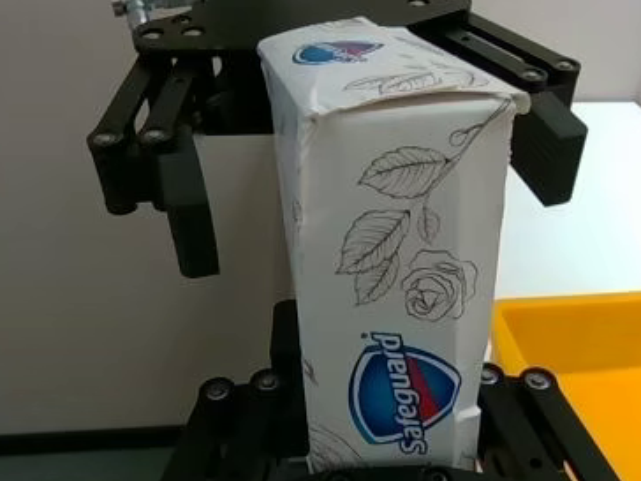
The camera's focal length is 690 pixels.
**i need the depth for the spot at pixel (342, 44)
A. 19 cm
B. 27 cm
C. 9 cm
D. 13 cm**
D

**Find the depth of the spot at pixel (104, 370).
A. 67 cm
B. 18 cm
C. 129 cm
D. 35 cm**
C

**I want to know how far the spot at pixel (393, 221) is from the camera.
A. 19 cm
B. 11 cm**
B

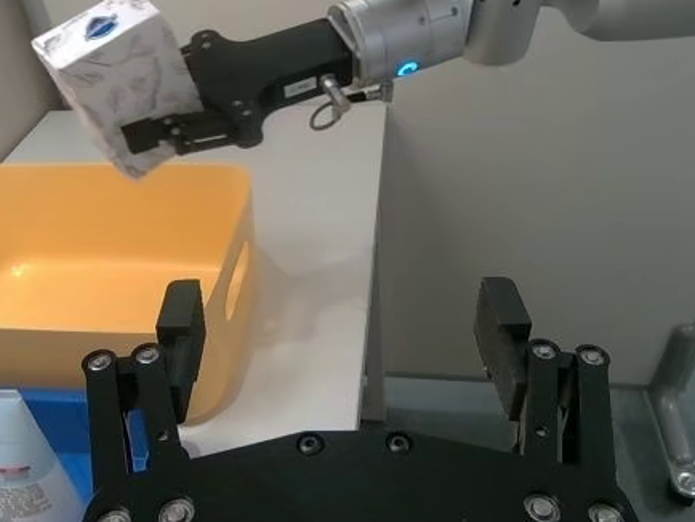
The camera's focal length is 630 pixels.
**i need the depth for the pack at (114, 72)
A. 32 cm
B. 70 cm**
A

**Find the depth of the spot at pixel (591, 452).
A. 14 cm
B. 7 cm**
A

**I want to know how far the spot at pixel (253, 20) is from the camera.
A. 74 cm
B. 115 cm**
A

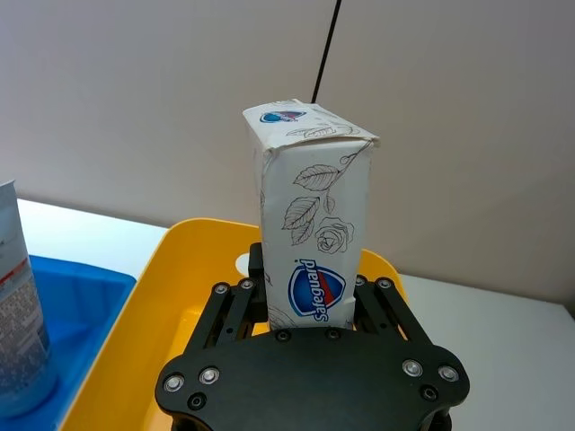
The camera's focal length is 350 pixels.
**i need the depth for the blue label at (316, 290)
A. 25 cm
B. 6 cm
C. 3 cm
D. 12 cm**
D

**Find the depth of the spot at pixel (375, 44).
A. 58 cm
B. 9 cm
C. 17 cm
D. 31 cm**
D

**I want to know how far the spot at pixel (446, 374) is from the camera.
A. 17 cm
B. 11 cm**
B

